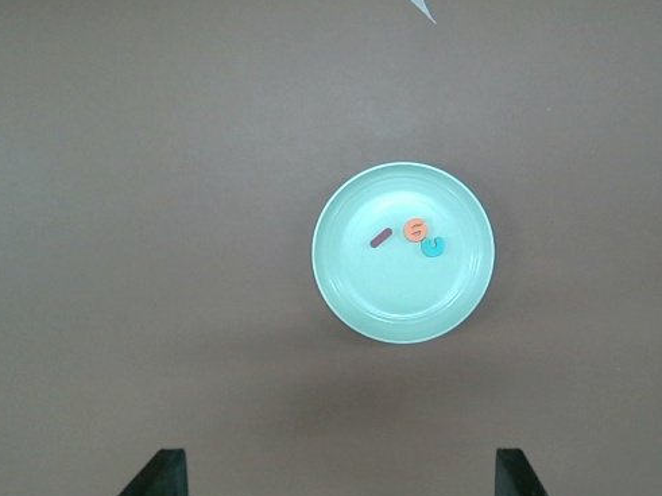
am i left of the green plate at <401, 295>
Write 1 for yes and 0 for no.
1
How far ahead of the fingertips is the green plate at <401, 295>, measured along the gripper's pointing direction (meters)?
Roughly 0.424 meters.
